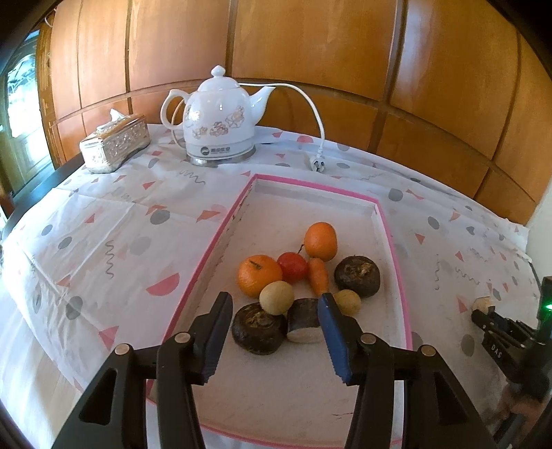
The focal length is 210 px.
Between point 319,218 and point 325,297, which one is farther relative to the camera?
point 319,218

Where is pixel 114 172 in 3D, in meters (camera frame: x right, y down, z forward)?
(-0.367, -0.155, 0.364)

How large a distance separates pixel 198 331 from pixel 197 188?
10.63 inches

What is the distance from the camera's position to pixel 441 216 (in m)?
0.34

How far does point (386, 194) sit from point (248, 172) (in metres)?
0.25

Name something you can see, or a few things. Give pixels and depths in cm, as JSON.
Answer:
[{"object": "silver embossed tissue box", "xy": [116, 143], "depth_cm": 34.8}, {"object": "shallow pink-rimmed white tray", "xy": [221, 238], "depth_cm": 21.2}, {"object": "pink tray", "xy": [193, 287], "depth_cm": 16.5}, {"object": "white cloth", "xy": [114, 221], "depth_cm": 24.9}, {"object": "white floral ceramic electric kettle", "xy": [217, 121], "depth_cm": 32.0}]

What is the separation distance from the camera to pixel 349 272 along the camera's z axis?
190 mm

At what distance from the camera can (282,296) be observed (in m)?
0.15

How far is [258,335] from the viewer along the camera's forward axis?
14.0 centimetres

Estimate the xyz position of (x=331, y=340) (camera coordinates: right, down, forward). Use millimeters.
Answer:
(26, 45, 86)

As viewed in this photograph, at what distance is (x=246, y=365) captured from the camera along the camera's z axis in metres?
0.14

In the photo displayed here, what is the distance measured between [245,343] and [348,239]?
180 millimetres

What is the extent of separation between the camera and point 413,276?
227 millimetres

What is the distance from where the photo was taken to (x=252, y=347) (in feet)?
0.45

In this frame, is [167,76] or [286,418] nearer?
[286,418]

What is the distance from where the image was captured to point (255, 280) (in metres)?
0.17

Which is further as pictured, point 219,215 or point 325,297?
point 219,215

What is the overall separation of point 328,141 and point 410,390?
0.48 m
